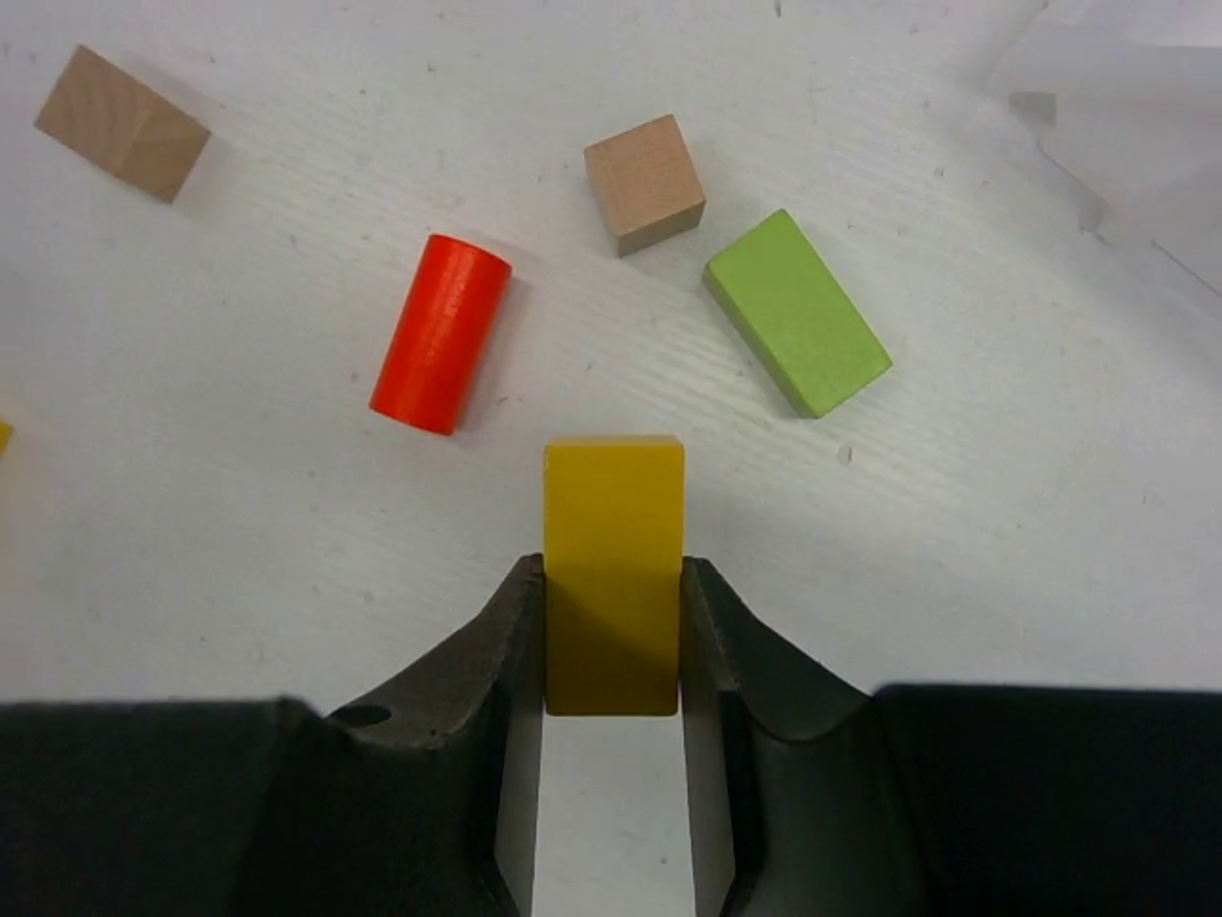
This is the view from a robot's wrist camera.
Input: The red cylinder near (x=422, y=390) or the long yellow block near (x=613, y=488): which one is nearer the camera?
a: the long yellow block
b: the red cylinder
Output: a: the long yellow block
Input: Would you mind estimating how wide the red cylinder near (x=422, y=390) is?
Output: 22 mm
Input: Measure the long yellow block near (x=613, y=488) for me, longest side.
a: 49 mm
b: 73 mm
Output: a: 49 mm
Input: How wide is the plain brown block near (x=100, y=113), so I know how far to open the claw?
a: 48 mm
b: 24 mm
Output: b: 24 mm
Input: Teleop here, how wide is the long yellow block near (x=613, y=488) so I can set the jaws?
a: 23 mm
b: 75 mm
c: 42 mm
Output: a: 23 mm
